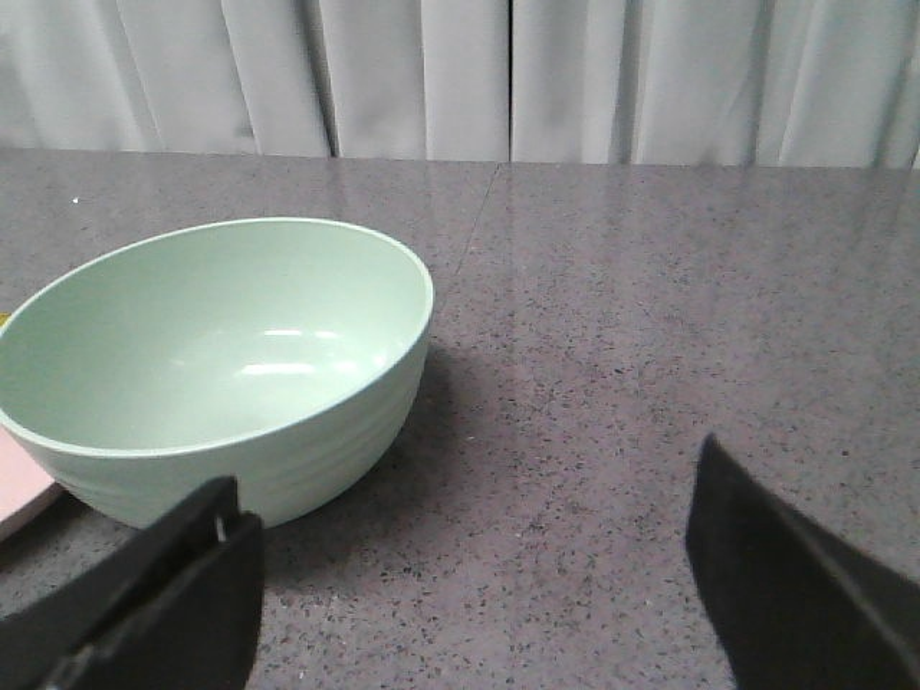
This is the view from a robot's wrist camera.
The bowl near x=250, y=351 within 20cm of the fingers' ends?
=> No.
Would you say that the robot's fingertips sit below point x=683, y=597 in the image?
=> No.
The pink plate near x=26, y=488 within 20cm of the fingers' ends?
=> No.
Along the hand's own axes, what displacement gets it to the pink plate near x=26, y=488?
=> 22.0cm to the left / 13.0cm down / 20.8cm forward.
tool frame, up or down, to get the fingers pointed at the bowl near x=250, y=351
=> Down.
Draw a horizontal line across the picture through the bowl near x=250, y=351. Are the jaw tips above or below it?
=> Below.
